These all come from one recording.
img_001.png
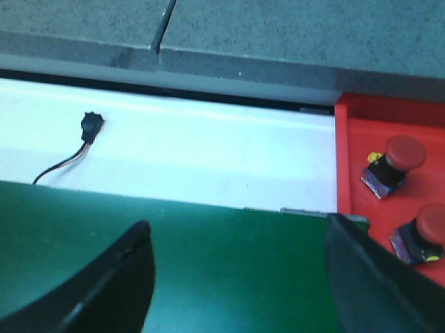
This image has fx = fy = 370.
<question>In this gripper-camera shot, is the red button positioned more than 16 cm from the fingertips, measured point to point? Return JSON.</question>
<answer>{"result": true}</answer>
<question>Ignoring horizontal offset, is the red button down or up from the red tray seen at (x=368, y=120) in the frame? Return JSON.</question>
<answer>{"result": "down"}</answer>
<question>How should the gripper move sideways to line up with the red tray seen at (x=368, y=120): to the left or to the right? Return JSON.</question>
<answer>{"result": "right"}</answer>
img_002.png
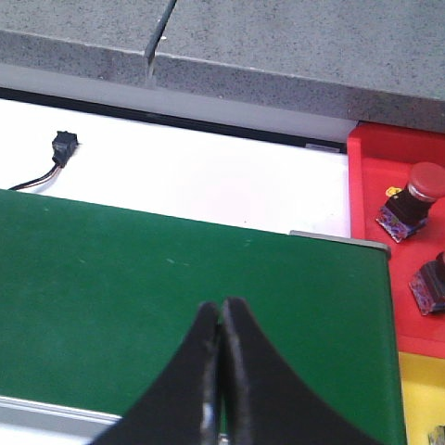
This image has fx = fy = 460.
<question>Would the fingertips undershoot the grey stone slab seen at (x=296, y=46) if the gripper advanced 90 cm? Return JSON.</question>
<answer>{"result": false}</answer>
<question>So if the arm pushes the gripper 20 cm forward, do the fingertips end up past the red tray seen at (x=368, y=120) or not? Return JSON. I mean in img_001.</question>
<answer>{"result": false}</answer>
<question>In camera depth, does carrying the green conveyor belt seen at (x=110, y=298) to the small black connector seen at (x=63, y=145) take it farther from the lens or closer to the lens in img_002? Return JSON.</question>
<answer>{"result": "farther"}</answer>
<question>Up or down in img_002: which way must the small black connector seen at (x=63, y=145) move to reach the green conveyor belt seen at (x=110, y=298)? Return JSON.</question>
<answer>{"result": "down"}</answer>
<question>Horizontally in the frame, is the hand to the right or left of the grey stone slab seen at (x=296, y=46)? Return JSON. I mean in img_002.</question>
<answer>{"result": "left"}</answer>
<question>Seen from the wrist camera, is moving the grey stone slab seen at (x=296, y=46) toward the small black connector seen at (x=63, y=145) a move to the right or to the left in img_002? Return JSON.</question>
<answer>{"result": "left"}</answer>
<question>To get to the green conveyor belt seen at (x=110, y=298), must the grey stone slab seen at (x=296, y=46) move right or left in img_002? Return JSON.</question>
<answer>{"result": "left"}</answer>
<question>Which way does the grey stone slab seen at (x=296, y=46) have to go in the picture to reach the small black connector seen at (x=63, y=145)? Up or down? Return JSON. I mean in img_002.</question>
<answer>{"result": "down"}</answer>
